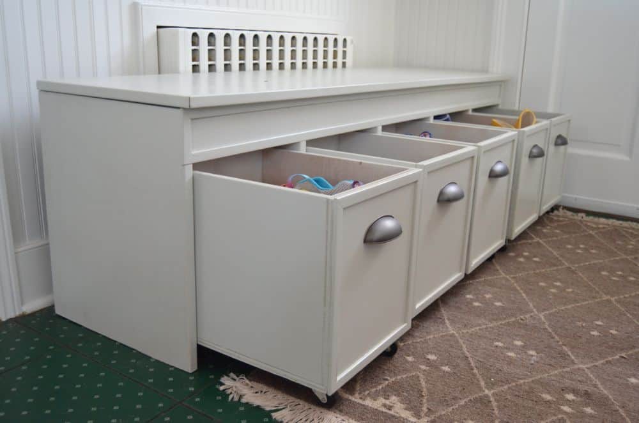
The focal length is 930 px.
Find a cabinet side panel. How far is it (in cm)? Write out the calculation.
Location: (121, 222)
Endpoints: (92, 98), (153, 356)
Size in the image = sqrt((153 - 92)**2 + (356 - 98)**2) = 265 px
True size ~ 60.1 cm
Depth = focal length * true size / size in the image = 930 * 60.1 / 265 = 210.9 cm
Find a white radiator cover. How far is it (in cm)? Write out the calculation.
Location: (249, 50)
Endpoints: (159, 50), (351, 52)
Size in the image = sqrt((351 - 159)**2 + (52 - 50)**2) = 192 px
True size ~ 57.2 cm
Depth = focal length * true size / size in the image = 930 * 57.2 / 192 = 277.1 cm
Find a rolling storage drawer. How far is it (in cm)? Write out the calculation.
Location: (302, 262)
Endpoints: (208, 162), (383, 348)
Size in the image = sqrt((383 - 208)**2 + (348 - 162)**2) = 255 px
True size ~ 53.6 cm
Depth = focal length * true size / size in the image = 930 * 53.6 / 255 = 195.5 cm
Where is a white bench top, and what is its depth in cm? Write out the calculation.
Location: (257, 84)
Endpoints: (43, 90), (507, 77)
Size in the image = sqrt((507 - 43)**2 + (90 - 77)**2) = 464 px
True size ~ 110.4 cm
Depth = focal length * true size / size in the image = 930 * 110.4 / 464 = 221.3 cm
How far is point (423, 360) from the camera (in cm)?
214.2
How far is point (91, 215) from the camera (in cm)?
216.4
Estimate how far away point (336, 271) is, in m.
1.865
